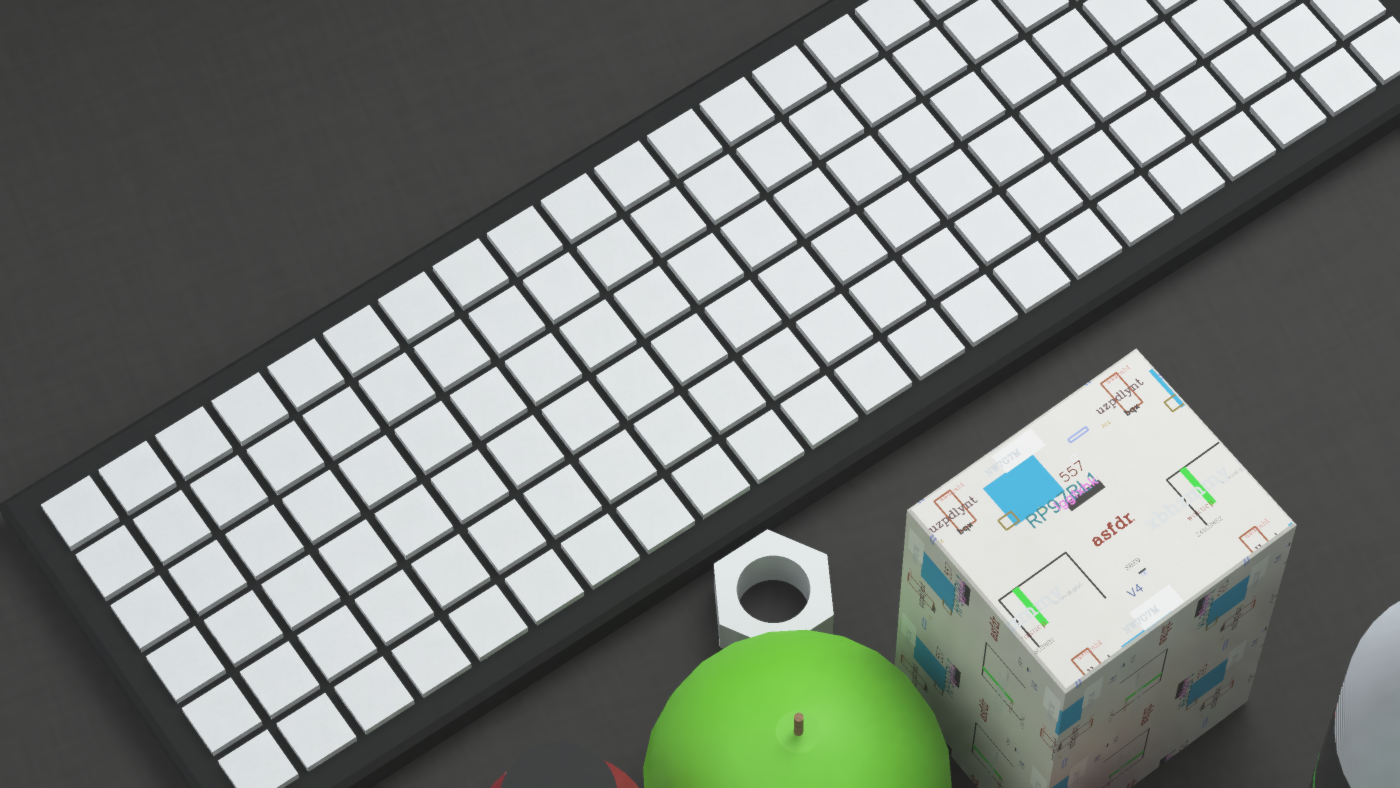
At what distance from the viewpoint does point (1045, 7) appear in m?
1.26

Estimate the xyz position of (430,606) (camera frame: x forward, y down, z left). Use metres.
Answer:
(1.179, 0.060, 0.076)

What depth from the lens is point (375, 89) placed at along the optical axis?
1.27 m

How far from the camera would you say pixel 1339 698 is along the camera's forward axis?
1.04m

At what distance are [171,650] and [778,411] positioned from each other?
0.19 meters

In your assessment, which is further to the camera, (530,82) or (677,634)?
(530,82)

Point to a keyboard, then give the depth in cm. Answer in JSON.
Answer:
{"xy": [668, 356], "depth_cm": 120.9}

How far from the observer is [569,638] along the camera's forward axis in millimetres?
1175

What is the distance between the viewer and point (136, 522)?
118.8 cm

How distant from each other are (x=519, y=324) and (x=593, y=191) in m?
0.05

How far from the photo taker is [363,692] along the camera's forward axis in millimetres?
1164

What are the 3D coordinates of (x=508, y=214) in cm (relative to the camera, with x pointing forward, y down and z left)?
(123.4, -5.3, 5.6)

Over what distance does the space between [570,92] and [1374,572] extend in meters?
0.28

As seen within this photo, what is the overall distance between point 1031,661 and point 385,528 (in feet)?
0.71

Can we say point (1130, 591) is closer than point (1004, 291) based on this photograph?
Yes

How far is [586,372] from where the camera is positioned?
1211 mm

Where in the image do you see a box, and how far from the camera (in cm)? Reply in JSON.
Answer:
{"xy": [1090, 590], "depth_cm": 106.3}

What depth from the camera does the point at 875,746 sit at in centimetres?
109.6

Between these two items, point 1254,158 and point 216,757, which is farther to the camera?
point 1254,158
